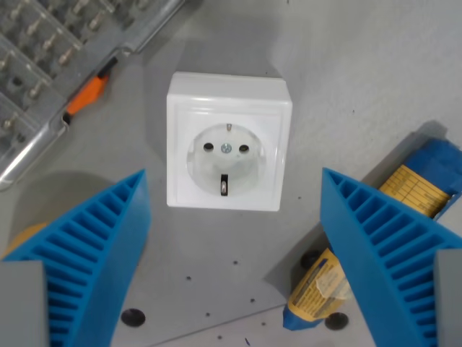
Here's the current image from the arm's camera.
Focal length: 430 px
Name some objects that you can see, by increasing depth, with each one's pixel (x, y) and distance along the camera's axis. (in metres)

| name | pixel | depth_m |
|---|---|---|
| clear plastic organizer case | [49, 49] | 0.221 |
| white power socket | [227, 136] | 0.228 |
| yellow round object | [27, 233] | 0.280 |

